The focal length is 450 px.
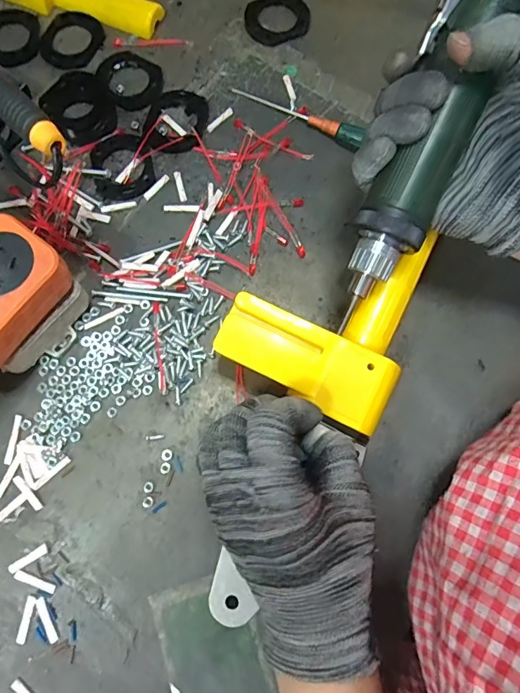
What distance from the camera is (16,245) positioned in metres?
0.261

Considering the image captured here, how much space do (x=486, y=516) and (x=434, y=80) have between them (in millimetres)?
225

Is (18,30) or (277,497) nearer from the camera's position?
(277,497)

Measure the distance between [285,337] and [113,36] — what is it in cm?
32.7

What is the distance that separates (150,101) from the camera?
14.61 inches

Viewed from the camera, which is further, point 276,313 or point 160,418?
point 160,418

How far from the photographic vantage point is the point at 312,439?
26.5 cm

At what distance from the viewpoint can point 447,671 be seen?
0.208 metres

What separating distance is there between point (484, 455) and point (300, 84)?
325 mm

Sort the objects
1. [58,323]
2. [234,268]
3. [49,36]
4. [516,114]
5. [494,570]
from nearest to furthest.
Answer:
[494,570]
[516,114]
[58,323]
[234,268]
[49,36]

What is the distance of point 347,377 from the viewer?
0.911ft

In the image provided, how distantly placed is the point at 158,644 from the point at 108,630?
0.108 feet

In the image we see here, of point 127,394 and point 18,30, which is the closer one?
point 127,394

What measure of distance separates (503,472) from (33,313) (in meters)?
0.274

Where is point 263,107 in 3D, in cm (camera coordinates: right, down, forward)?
(0.1, -20.4, 37.4)

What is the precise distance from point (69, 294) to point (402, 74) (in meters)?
0.243

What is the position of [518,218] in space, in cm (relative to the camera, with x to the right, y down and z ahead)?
(14.7, -7.5, 27.0)

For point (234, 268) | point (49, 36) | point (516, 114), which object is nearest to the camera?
point (516, 114)

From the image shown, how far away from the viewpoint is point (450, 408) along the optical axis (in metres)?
0.333

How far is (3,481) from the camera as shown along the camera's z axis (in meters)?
0.292

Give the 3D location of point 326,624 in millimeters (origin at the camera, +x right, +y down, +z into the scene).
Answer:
(30, 132, 223)

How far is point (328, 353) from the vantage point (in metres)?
0.279

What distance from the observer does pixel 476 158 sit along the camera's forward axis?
268mm
